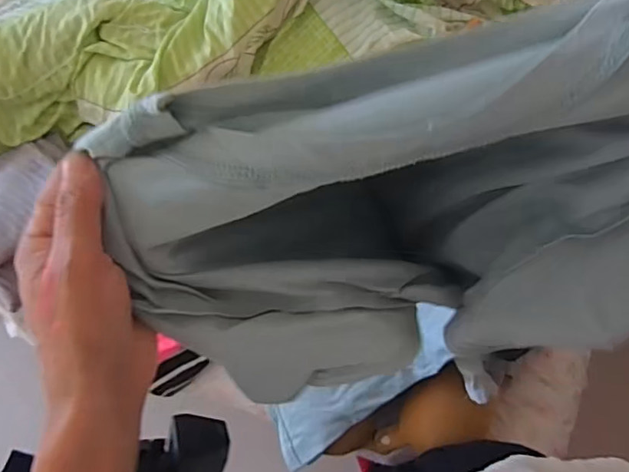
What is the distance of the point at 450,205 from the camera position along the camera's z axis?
360 millimetres

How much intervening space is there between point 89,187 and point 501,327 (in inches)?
9.23

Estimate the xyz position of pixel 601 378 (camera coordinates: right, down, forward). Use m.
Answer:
(0.456, 0.222, 0.840)

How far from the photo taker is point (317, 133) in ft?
0.739

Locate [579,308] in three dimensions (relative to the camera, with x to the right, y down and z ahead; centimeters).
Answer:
(15.1, 4.0, 29.9)

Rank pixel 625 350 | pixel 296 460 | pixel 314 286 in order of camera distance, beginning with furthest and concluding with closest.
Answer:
pixel 625 350, pixel 296 460, pixel 314 286

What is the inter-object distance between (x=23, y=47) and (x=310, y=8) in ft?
1.557

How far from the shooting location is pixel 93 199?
0.798 ft

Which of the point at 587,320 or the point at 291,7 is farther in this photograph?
the point at 291,7

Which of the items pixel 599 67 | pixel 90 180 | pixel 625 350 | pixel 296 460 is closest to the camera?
pixel 599 67

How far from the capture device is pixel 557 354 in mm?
771

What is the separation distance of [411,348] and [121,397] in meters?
0.173

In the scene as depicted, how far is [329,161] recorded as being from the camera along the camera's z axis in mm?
231

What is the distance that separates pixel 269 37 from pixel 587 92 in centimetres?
74.7

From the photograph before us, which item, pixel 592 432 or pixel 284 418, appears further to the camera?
pixel 592 432

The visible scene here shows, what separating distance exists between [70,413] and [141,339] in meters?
0.041

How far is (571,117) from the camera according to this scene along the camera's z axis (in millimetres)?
216

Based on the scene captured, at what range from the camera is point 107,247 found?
0.247 meters

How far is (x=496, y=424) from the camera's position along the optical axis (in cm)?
73.2

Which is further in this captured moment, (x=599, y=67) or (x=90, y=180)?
(x=90, y=180)

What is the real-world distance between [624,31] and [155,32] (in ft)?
2.642

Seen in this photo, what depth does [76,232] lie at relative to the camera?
0.758 ft

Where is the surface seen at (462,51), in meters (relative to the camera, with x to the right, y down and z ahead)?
(0.064, -0.079, 0.216)
